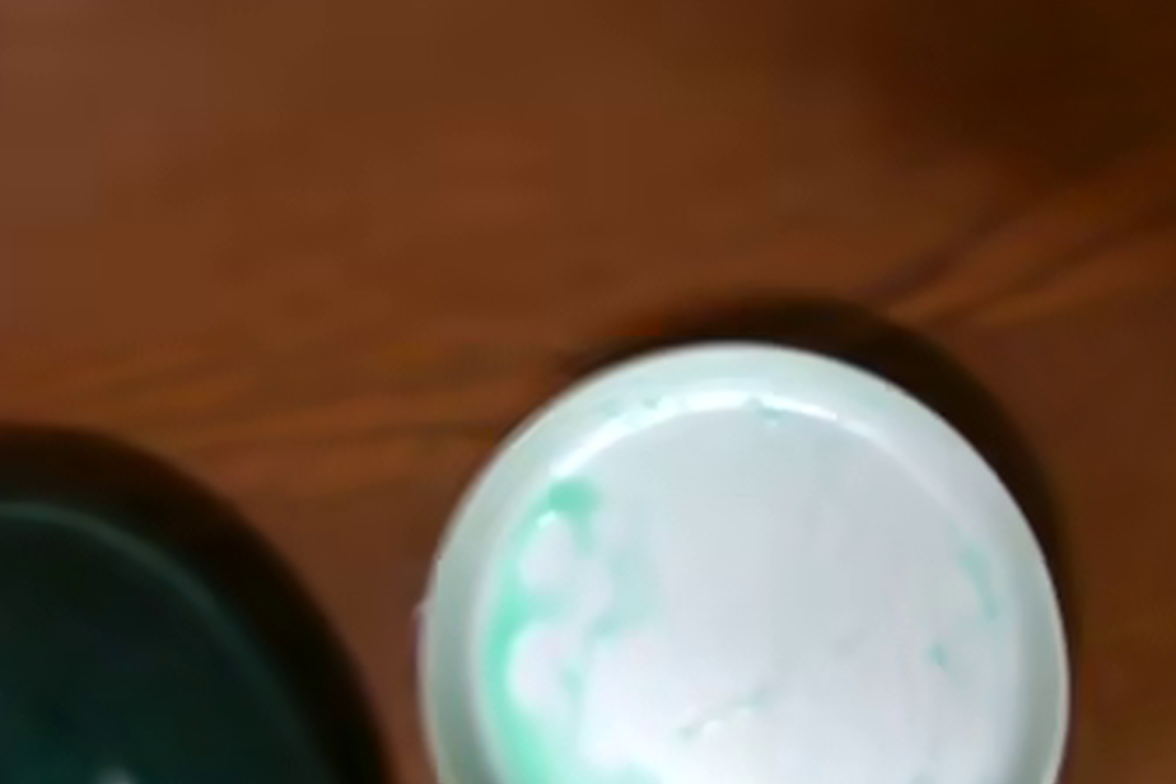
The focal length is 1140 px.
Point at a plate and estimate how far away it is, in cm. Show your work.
Pixel: (747, 666)
Edges: (421, 698), (1066, 645)
Size in the image = sqrt((1066 - 421)^2 + (698 - 645)^2) = 647 px
Actual size: about 18.9 cm
Distance from the camera = focal length * actual size / size in the image = 1140 * 18.9 / 647 = 33.3 cm
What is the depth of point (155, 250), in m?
0.422
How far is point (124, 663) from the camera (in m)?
0.405
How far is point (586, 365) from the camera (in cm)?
37.5
